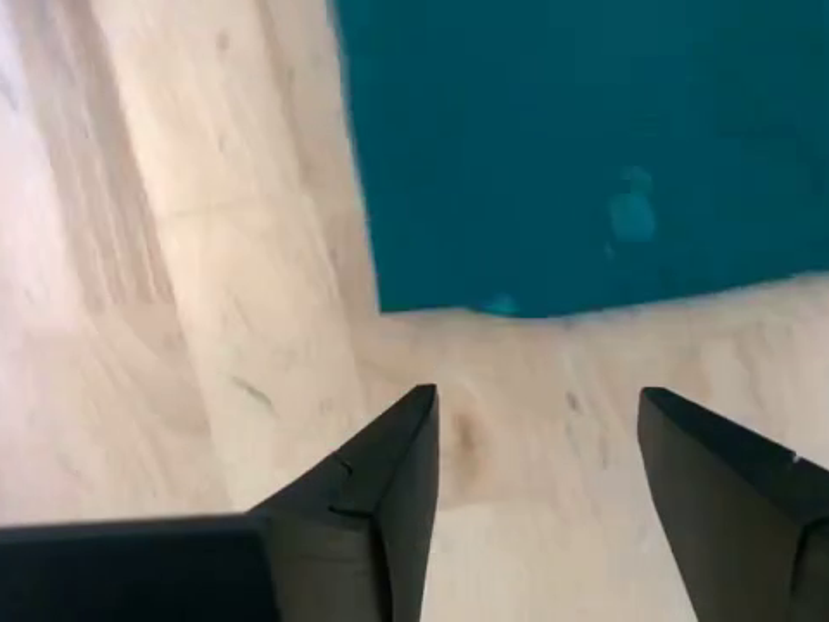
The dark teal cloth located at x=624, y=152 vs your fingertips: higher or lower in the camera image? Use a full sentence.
The dark teal cloth located at x=624, y=152 is higher in the camera image.
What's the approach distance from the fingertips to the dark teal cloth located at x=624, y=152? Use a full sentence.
Looking down the gripper's axis, the fingertips are behind the dark teal cloth located at x=624, y=152 by 5.9 cm.
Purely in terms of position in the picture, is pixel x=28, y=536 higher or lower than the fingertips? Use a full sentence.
Pixel x=28, y=536 is lower in the picture.
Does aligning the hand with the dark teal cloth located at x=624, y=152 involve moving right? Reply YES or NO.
YES.
